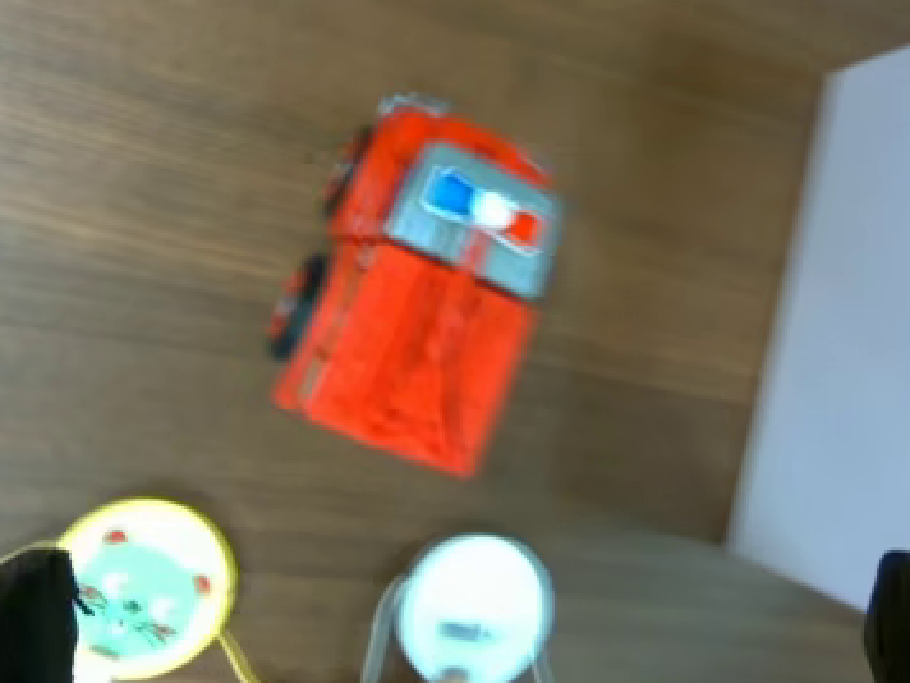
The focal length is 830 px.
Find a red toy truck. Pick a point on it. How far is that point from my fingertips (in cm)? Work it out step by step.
Where the fingertips would meet: at (468, 592), depth ~ 9.5 cm
Red toy truck: at (405, 310), depth ~ 20.1 cm
Ahead = object depth - fingertip depth = 20.1 - 9.5 = 10.6 cm
Right of the fingertips ~ -1.6 cm
Down from the fingertips ~ -3.1 cm
Straight-line distance = sqrt(ahead**2 + right**2 + down**2) = sqrt(10.6**2 + (-1.6)**2 + (-3.1)**2) = 11.2 cm
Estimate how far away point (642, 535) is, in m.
0.30
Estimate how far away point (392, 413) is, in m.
0.20
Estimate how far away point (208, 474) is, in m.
0.25
